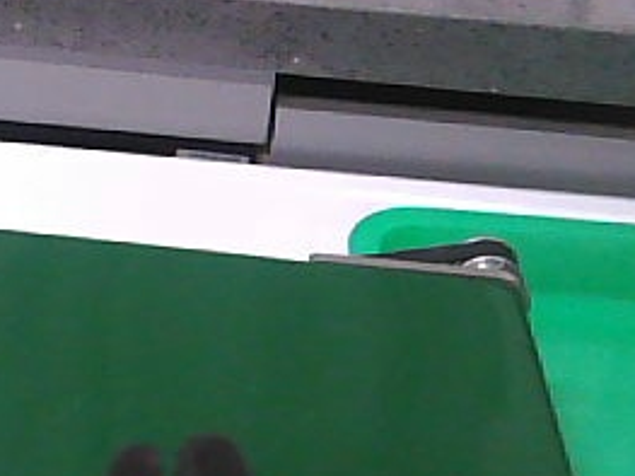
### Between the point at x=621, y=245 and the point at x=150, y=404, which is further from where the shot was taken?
point at x=621, y=245

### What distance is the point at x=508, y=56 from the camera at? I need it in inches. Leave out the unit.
23.0

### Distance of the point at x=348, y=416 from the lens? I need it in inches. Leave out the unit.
14.5

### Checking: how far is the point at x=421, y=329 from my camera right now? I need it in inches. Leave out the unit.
16.1

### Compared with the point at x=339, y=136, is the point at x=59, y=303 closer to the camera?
Yes.

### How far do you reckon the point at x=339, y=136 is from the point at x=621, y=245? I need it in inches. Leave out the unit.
5.9

